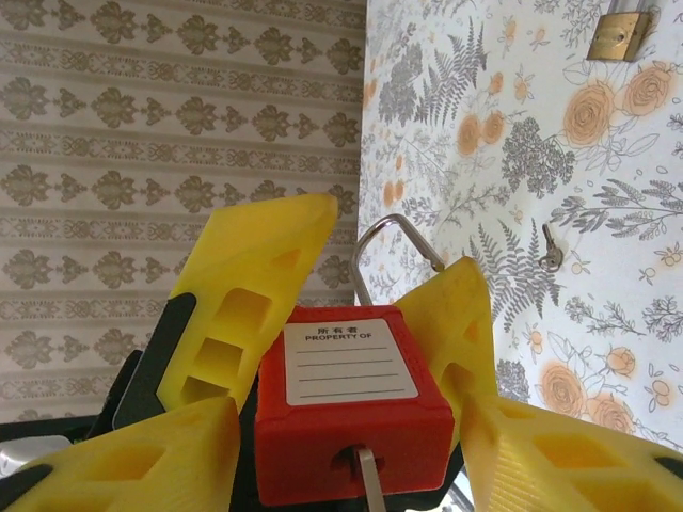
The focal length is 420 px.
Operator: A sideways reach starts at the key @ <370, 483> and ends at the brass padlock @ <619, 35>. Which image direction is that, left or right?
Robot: right
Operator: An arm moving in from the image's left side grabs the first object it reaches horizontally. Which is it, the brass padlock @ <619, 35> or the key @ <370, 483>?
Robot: the key
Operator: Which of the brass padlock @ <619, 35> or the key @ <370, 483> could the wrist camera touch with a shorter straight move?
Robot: the key
